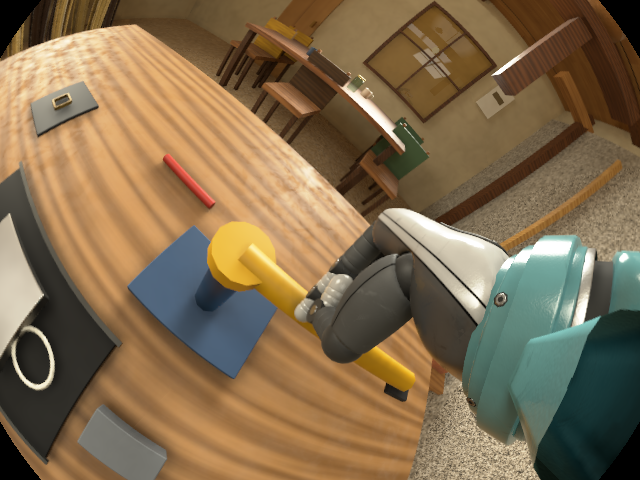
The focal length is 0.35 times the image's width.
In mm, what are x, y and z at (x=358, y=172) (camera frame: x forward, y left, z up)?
(1893, -343, 601)

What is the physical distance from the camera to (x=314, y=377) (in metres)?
0.302

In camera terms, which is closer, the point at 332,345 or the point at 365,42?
the point at 332,345

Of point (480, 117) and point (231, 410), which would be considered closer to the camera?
point (231, 410)

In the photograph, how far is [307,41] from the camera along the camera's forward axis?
2.137m

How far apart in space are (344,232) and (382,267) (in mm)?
446

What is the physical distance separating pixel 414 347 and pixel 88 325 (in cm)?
64.5

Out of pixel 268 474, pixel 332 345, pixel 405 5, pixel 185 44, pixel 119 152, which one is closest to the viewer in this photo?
pixel 332 345

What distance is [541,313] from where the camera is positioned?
0.026m

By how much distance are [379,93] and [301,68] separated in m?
1.572

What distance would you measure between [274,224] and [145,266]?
23.7cm

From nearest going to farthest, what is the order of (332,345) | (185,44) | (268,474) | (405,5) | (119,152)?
1. (332,345)
2. (268,474)
3. (119,152)
4. (405,5)
5. (185,44)

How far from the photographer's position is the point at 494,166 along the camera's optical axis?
2398 millimetres

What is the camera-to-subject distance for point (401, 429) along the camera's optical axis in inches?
13.25

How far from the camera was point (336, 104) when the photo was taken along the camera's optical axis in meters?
2.995

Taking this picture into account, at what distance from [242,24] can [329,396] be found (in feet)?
15.735

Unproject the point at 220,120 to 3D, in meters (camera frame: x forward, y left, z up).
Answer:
(0.440, 0.238, 0.285)

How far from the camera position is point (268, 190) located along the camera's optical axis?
43.4cm

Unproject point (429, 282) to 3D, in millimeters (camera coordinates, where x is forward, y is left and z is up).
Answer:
(63, -35, -13)

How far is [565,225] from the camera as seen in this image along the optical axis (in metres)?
1.003

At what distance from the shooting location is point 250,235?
0.540 feet

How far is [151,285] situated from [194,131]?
1.099 ft

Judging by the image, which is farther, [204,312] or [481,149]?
[481,149]
